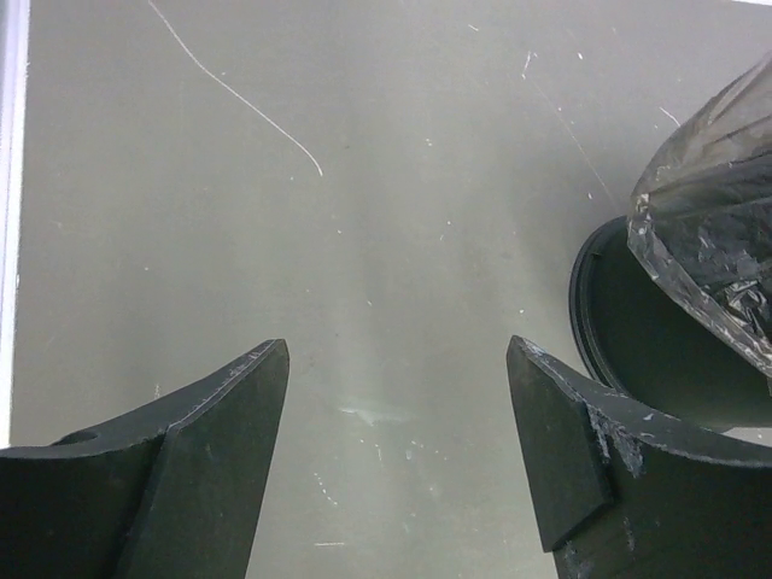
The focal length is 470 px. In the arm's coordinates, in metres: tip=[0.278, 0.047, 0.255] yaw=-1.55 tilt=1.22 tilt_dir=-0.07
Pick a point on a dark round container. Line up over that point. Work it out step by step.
Dark round container: pixel (642, 346)
Going straight down, the gripper lands at: (326, 413)
Offset right in the picture ≈ 0.255 m
Offset up in the picture ≈ 0.056 m
Picture right, in the arm's axes = (cos(yaw), sin(yaw)) = (cos(-1.55), sin(-1.55)) = (0.021, -1.000)
Picture up, in the arm's axes = (-sin(yaw), cos(yaw)) = (1.000, 0.021)
Move = offset right * picture right + offset up * picture up = 0.255 * (0.021, -1.000) + 0.056 * (1.000, 0.021) = (0.061, -0.254) m
Goal = tip + move = (0.278, 0.047) + (0.061, -0.254) = (0.339, -0.207) m
Distance to move = sqrt(0.061^2 + (-0.254)^2) = 0.261 m
Lined up to begin with (within 0.02 m)? 0.261 >= 0.02, so no
